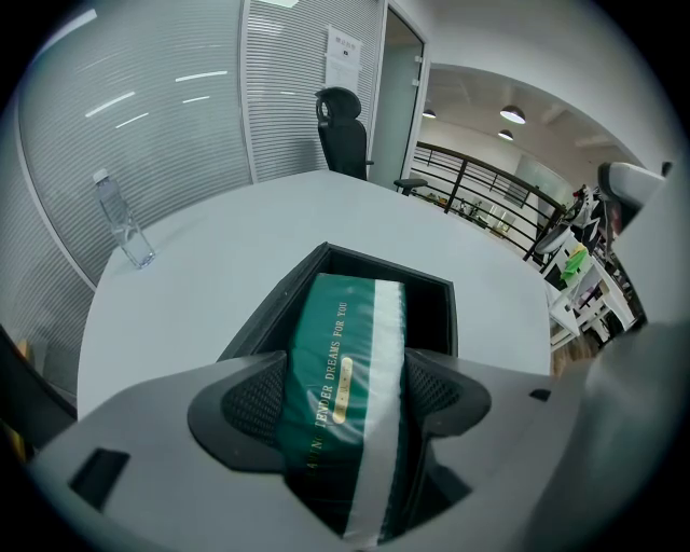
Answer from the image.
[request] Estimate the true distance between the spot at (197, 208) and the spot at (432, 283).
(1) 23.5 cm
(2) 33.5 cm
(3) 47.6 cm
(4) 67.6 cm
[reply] (4)
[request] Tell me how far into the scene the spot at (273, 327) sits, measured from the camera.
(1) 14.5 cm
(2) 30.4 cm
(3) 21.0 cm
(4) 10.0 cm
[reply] (4)
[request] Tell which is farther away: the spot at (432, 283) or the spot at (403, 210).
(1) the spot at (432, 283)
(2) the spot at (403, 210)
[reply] (2)
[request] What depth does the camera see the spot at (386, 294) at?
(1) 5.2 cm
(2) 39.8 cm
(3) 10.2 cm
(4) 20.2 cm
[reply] (3)
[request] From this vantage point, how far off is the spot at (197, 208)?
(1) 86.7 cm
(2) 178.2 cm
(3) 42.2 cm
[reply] (3)
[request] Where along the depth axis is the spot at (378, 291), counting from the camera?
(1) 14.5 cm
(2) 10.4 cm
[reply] (2)
